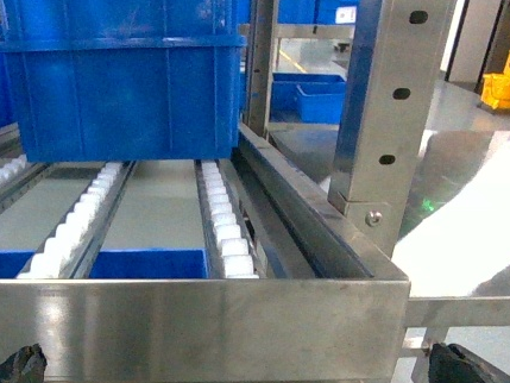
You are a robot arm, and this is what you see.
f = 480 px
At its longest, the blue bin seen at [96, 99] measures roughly 12.5 inches.
